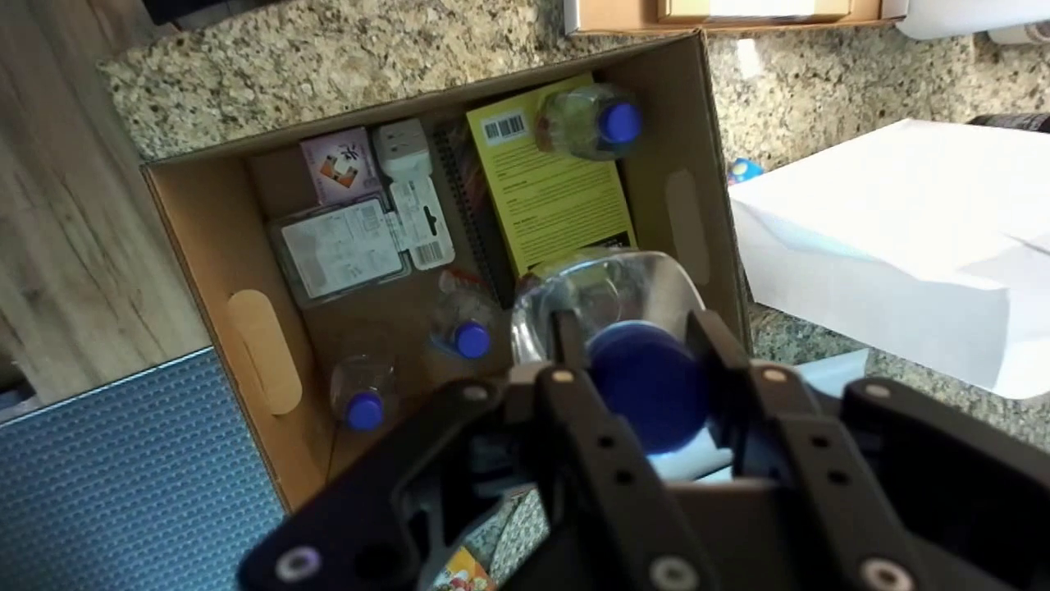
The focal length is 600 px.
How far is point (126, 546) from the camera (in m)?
1.560
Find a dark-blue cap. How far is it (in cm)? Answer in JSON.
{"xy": [650, 384], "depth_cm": 14.8}
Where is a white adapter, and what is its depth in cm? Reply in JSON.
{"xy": [399, 138], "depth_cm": 60.4}
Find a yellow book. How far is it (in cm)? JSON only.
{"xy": [559, 202], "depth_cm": 65.6}
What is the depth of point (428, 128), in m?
0.638
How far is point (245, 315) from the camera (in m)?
0.456
